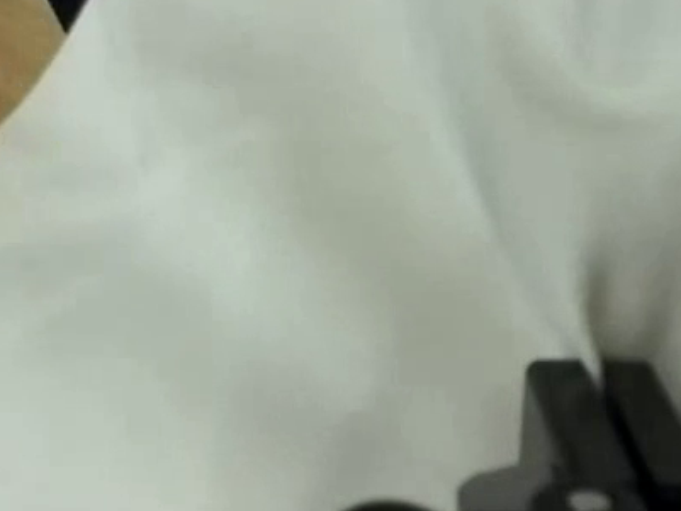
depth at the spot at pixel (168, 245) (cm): 19.4
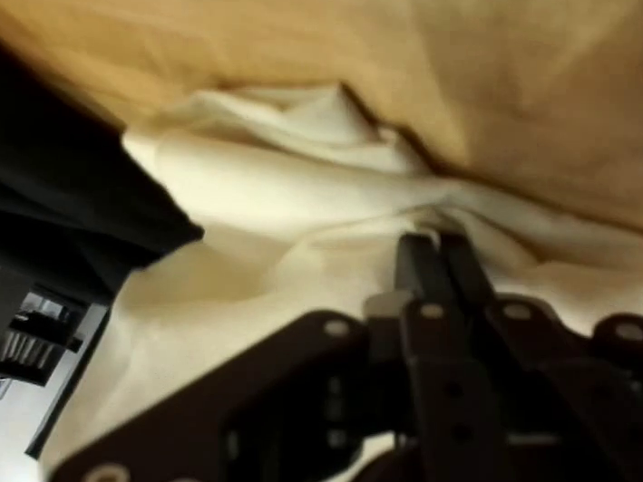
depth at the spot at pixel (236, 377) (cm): 10.5
